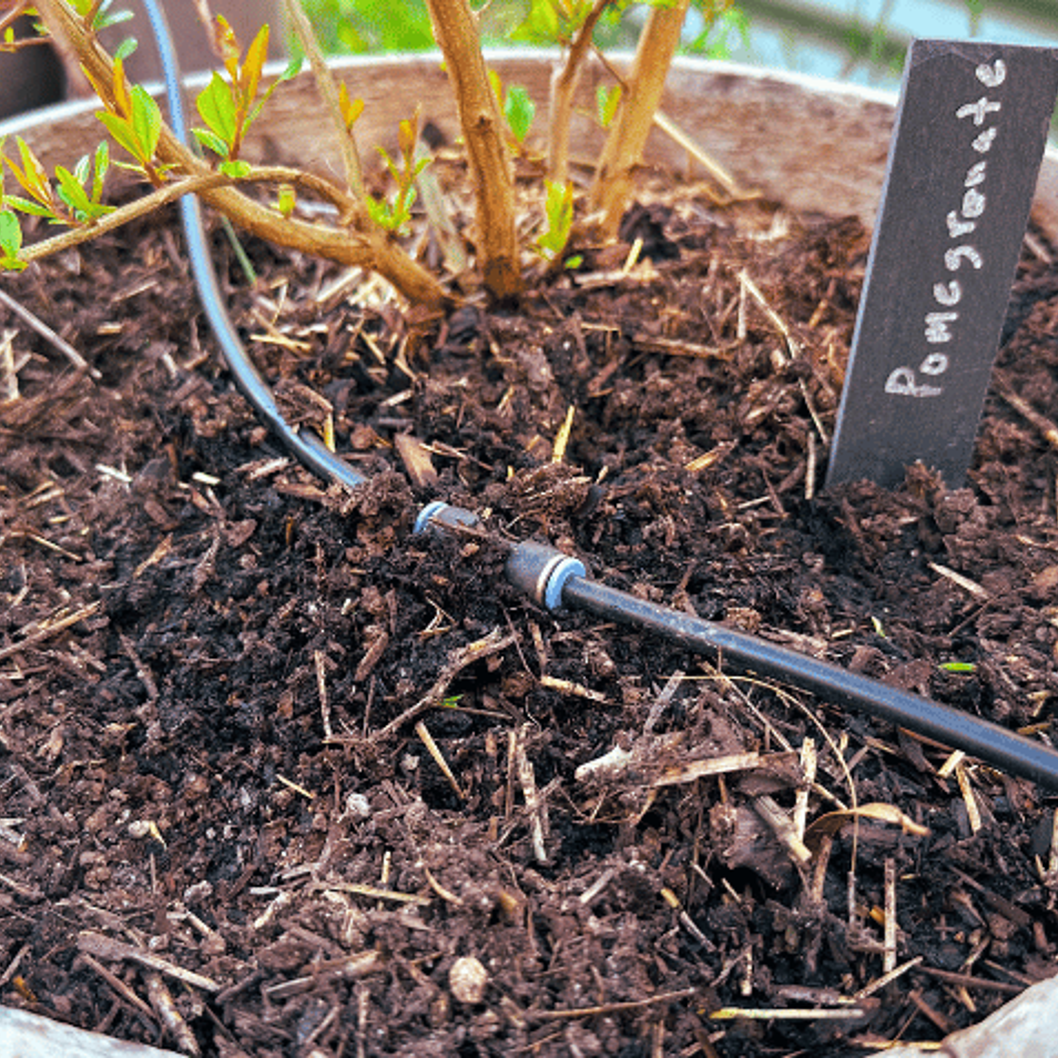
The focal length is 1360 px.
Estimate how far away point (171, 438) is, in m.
0.34
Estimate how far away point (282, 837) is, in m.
0.27
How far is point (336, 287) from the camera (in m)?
0.38
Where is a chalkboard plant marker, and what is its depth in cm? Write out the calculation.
Pixel: (943, 258)
Opposite edges: (890, 484), (992, 45)
Apparent span = sqrt((992 - 890)^2 + (484 - 45)^2) = 451 px
Physical span: about 9.7 cm
Depth = focal length * physical span / apparent span = 1360 * 9.7 / 451 = 29.3 cm
